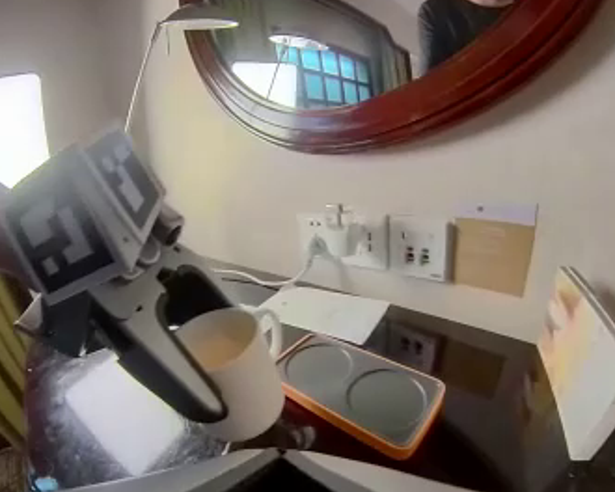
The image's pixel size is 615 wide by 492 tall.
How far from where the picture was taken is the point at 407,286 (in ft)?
1.42

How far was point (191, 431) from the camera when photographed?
24.3cm

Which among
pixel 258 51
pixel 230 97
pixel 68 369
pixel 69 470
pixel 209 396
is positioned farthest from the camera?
pixel 230 97

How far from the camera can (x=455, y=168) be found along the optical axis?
34.5 cm

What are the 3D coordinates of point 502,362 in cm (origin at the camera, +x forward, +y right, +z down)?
(28.8, 24.1, 13.1)

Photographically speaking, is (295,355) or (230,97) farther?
(230,97)

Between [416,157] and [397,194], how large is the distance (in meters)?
0.06

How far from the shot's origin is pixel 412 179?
38.8 cm

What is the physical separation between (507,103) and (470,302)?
259 mm

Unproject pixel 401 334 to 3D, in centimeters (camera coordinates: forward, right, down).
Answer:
(36.9, 13.3, 11.9)

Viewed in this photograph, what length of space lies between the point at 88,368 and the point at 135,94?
1.726 feet

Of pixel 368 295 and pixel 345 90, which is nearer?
pixel 345 90

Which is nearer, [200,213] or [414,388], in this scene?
[414,388]

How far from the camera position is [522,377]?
259 millimetres

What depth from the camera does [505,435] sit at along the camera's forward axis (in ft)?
0.64

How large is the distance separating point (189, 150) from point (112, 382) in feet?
2.11

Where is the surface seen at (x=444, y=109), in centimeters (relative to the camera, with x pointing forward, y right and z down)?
(31.1, 15.9, -16.4)

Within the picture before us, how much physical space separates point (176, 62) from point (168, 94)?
10.3 cm

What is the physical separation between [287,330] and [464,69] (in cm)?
40.8

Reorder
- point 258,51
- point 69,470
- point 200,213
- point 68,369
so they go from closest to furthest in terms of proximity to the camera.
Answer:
point 69,470
point 68,369
point 258,51
point 200,213

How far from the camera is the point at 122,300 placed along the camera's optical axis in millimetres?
137

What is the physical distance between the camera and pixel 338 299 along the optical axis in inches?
18.82

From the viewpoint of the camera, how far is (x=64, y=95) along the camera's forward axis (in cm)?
72.7
